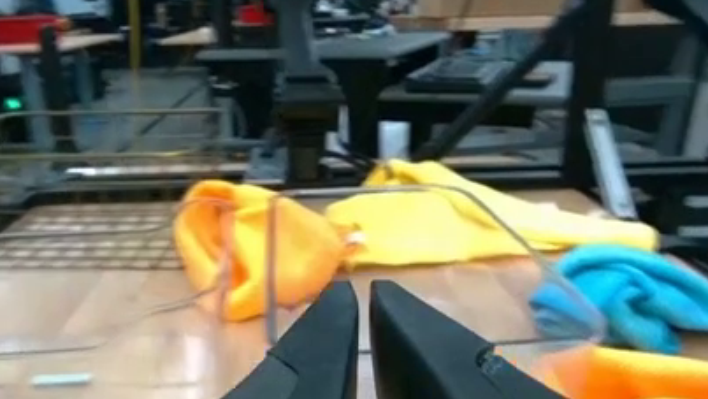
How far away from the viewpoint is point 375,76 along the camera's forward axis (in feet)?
3.845

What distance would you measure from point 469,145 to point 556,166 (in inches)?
10.25

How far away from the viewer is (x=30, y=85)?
429.0cm

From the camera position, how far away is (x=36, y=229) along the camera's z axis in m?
0.650

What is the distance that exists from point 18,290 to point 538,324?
461 millimetres

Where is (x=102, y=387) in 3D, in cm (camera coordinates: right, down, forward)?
(-17.3, 13.0, 37.5)

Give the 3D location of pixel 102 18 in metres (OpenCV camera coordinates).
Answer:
(-2.265, -1.629, 5.002)

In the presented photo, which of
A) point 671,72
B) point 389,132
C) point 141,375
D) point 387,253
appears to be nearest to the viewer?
point 141,375

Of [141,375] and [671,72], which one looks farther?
[671,72]

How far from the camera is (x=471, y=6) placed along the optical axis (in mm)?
2404

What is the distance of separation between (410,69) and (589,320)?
93.2 cm

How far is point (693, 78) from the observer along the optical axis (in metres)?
2.747

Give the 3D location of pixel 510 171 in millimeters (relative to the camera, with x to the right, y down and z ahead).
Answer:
(217, -39, 819)

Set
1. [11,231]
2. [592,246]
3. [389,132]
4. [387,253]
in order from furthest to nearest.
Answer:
[389,132] > [11,231] > [387,253] > [592,246]

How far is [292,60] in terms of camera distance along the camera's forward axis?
76.6 centimetres

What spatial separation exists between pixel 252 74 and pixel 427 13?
4.609ft

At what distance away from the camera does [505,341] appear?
17.30 inches

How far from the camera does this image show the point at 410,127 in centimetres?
121.8

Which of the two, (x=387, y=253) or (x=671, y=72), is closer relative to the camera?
(x=387, y=253)

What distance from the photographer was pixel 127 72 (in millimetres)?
5097

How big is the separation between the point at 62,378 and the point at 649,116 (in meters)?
3.130

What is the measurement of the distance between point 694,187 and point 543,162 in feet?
0.637

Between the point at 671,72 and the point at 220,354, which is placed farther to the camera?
the point at 671,72
